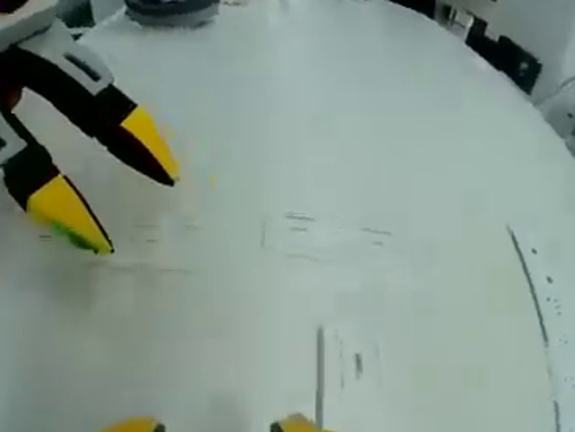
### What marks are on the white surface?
Dark lines and faint scuffs

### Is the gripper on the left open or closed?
It is open, with a gap between its two fingertips.

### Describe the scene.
A mostly bare white surface with a curved edge fills the view, marked with dark lines and faint scuffs. A black and grey gripper with yellow fingertips reaches in from the upper left, and two more yellow tips show at the bottom edge. Some dark items are visible in the background at the top.

### Are the camera and the point at (352, 363) more than 0.3 m apart? True or false?
false

